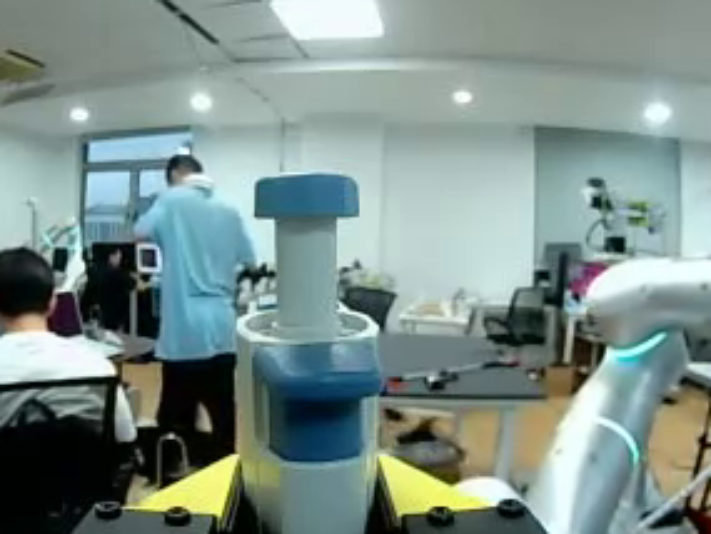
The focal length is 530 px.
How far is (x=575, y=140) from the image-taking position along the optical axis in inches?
200.93

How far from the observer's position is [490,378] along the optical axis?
2.03 m

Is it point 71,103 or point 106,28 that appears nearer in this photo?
point 106,28

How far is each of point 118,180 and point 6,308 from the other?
16.421ft

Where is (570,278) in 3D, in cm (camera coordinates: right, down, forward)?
(214.4, 11.4, 499.4)

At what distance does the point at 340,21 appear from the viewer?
9.887 feet

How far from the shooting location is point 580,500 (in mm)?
401

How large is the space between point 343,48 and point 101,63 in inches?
74.44

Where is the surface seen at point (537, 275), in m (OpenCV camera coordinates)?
(1.838, 0.090, 5.134)

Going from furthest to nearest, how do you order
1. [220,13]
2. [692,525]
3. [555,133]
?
[555,133] → [220,13] → [692,525]

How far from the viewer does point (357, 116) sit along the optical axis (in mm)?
5196

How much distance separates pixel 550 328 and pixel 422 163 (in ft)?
6.66

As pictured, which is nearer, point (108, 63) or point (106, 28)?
point (106, 28)

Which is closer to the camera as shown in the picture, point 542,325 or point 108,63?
point 108,63

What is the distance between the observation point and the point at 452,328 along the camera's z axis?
11.452 ft

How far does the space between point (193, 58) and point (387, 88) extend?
1.59 meters

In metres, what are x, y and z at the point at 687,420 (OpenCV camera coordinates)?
(2.665, 1.206, 3.501)

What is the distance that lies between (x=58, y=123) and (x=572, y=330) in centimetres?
565.1

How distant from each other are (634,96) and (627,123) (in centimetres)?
90.1

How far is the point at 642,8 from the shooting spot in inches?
98.43

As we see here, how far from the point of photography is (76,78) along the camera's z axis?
152.55 inches

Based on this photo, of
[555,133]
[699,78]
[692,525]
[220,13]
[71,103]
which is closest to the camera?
[692,525]

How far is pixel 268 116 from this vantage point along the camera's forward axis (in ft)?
16.77
